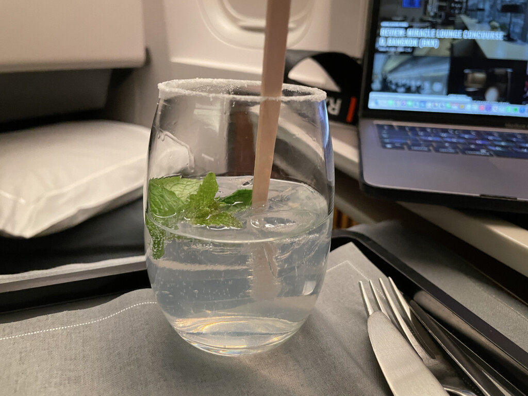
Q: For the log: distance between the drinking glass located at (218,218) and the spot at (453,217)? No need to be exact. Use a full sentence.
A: In the real scene, the drinking glass located at (218,218) and the spot at (453,217) are separated by 16 cm, point to point.
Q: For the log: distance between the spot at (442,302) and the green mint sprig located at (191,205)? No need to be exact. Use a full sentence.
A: In the real scene, the spot at (442,302) and the green mint sprig located at (191,205) are separated by 12 cm, point to point.
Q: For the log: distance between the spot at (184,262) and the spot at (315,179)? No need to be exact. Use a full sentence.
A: In the real scene, the spot at (184,262) and the spot at (315,179) are separated by 6 cm, point to point.
